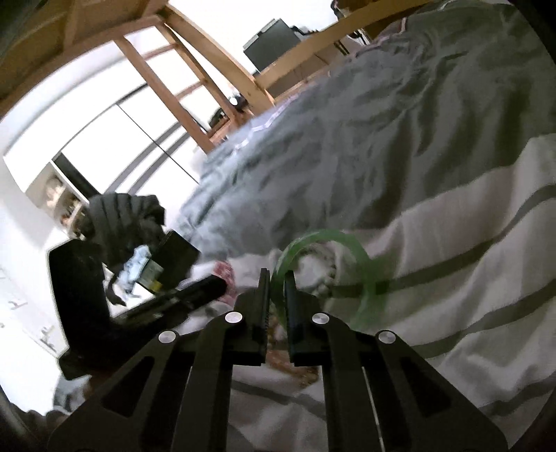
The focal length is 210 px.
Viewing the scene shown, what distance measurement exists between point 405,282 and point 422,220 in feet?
0.141

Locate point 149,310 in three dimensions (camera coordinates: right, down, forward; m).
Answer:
(-0.128, 0.086, 0.175)

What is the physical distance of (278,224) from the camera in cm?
25.1

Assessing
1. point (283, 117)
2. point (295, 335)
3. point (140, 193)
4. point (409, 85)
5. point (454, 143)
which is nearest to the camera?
point (295, 335)

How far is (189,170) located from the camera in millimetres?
2427

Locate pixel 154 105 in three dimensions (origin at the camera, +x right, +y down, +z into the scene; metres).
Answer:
(-1.617, -1.563, 2.149)

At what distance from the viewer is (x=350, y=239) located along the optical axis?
144mm

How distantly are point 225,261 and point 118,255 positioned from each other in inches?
57.80

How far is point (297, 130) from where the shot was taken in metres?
0.408

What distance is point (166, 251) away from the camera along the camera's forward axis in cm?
33.6

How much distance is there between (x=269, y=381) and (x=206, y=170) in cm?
82.1

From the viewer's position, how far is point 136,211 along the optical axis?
4.340 feet

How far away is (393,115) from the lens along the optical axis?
0.208 m

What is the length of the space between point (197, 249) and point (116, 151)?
2.302 metres

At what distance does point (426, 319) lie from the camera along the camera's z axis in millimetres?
98

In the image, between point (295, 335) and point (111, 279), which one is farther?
point (111, 279)

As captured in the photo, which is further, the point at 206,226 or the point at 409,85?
the point at 206,226

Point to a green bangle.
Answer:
(368,274)
